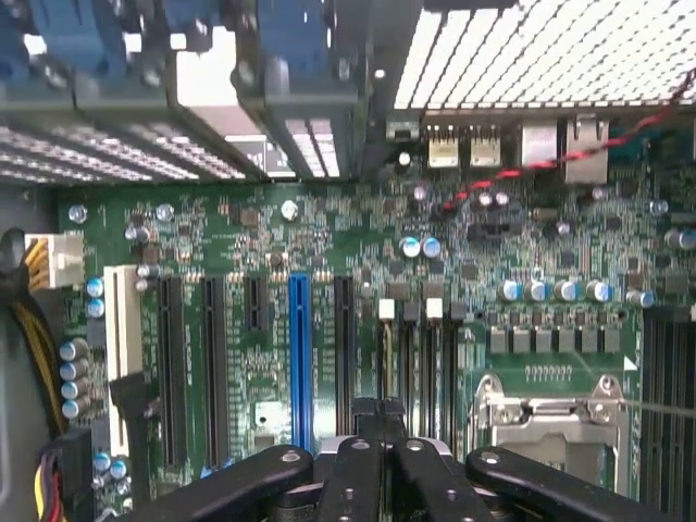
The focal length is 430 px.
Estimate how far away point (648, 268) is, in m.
0.201
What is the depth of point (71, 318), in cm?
20.6
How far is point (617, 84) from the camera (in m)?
0.139
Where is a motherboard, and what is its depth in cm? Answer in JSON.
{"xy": [269, 305], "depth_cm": 20.4}
